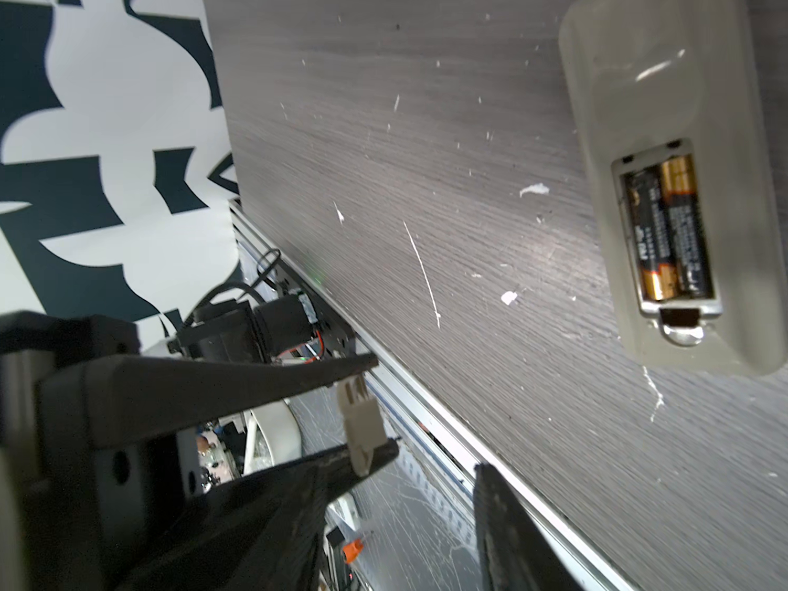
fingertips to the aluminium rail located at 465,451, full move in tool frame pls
right 2.1 inches; down 6.2 inches; forward 5.3 inches
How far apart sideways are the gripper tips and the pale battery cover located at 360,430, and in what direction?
left 0.4 inches
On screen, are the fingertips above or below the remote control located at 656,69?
below
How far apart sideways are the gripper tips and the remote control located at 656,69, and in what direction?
right 3.2 inches
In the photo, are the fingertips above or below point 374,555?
above
